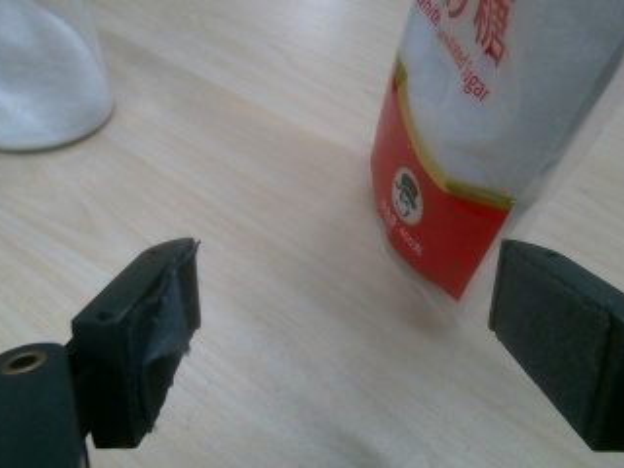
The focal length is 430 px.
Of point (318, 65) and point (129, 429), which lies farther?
point (318, 65)

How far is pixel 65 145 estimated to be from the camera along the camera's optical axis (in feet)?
0.745

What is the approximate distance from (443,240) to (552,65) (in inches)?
2.86

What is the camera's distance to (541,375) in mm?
84

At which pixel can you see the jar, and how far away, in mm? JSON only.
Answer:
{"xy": [24, 78], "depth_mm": 203}

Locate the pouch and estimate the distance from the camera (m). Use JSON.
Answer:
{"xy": [478, 125], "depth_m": 0.128}

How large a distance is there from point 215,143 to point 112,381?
19.1 cm

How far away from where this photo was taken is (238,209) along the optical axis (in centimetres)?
21.0

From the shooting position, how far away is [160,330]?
77 millimetres

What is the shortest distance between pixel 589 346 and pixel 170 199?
184mm

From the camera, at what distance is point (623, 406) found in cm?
6.9

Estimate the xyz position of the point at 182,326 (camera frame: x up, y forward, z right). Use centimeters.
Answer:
(-1.9, 8.7, -2.7)

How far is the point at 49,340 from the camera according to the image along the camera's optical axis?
0.525ft

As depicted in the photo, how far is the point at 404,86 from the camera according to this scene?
6.53 inches

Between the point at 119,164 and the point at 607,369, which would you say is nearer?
the point at 607,369

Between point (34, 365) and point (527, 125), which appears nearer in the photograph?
point (34, 365)

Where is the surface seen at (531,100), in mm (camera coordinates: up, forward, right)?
(35, 112, 58)

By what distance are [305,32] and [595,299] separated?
323 millimetres

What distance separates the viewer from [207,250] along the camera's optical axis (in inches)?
7.57
